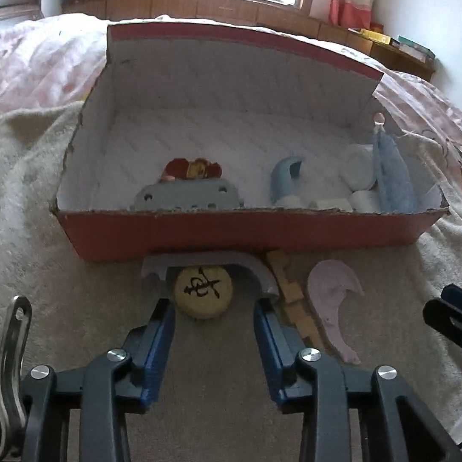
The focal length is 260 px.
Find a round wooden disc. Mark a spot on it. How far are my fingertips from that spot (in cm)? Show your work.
Where the fingertips would meet: pixel (215, 307), depth ≈ 13.1 cm
Round wooden disc: pixel (202, 291), depth ≈ 13.2 cm
Forward = object depth - fingertip depth = 13.2 - 13.1 = 0.1 cm
Right of the fingertips ≈ -0.6 cm
Down from the fingertips ≈ -0.8 cm
Straight-line distance = sqrt(forward^2 + right^2 + down^2) = sqrt(0.1^2 + (-0.6)^2 + (-0.8)^2) = 1.0 cm
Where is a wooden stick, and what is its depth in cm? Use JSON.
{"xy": [290, 293], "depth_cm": 14.0}
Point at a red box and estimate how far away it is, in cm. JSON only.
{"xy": [245, 231], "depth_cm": 12.9}
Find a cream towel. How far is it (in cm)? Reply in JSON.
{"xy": [2, 216], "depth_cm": 14.2}
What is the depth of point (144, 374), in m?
0.071
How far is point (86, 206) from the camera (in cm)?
15.0
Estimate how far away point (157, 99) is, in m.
0.221
